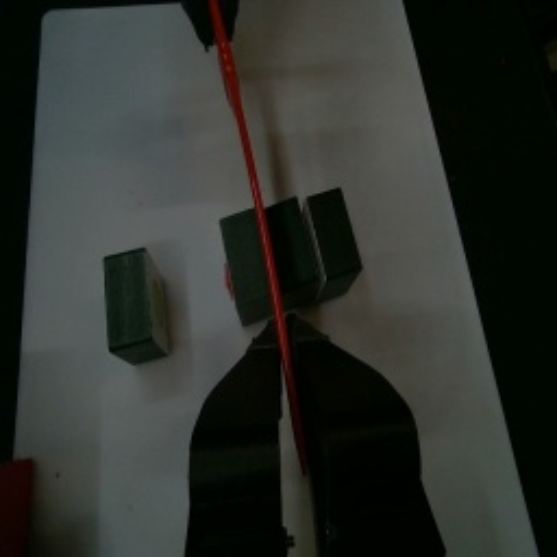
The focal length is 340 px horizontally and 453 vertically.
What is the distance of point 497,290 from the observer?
0.196 metres

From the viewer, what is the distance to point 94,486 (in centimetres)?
16.4

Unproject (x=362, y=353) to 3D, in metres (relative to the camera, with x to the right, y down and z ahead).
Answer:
(0.045, 0.030, 0.185)

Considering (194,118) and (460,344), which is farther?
(194,118)

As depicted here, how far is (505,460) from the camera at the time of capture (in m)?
0.174

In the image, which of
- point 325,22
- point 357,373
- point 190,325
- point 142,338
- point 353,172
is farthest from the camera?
point 325,22

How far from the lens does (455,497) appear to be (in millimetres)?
168

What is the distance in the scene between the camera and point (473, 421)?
178 millimetres

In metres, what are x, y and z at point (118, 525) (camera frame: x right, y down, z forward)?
(-0.078, 0.089, 0.160)

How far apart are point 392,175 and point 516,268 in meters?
0.085

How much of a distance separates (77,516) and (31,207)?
0.441 feet

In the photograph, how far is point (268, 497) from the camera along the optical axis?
0.071 meters

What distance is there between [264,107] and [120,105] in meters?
0.094

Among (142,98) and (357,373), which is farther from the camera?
(142,98)

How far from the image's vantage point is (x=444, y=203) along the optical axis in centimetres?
21.0

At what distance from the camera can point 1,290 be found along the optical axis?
185mm

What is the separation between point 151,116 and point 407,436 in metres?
0.211

